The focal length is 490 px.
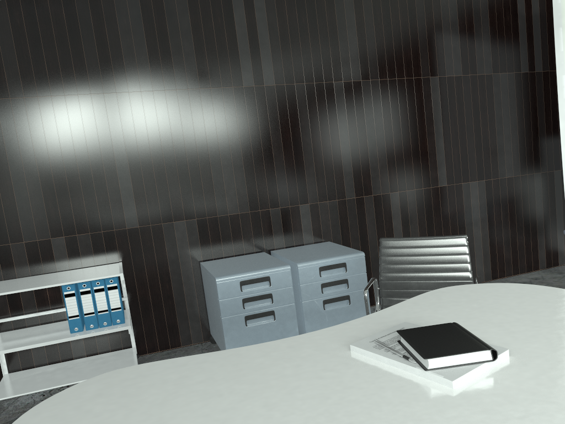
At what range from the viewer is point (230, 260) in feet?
10.9

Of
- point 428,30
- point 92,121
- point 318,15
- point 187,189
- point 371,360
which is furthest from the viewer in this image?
point 428,30

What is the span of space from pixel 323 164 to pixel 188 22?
53.5 inches

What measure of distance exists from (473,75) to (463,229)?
50.1 inches

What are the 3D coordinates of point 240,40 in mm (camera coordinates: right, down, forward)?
(-291, -1195, 3412)

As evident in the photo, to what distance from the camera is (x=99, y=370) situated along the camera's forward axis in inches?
118

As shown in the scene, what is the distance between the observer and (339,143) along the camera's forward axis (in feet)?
12.1

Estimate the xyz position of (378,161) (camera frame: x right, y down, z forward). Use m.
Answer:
(0.74, -0.39, 3.80)

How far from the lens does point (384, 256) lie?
2679mm

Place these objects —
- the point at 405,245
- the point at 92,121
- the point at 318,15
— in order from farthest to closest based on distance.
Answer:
the point at 318,15 > the point at 92,121 > the point at 405,245

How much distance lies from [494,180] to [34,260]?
3589mm

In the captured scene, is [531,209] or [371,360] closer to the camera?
[371,360]

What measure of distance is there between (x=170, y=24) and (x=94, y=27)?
476 mm

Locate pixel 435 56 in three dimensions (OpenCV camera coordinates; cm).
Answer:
(123, -125, 392)

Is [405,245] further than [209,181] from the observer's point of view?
No

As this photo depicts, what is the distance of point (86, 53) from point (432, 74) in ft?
8.46

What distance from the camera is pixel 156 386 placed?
115 cm

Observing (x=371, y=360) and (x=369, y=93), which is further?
(x=369, y=93)

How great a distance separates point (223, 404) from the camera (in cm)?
104

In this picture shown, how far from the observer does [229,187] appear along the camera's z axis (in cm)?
343

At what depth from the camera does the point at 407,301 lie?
1582 millimetres

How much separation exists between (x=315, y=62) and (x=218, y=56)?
2.37 feet

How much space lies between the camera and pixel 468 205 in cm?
411
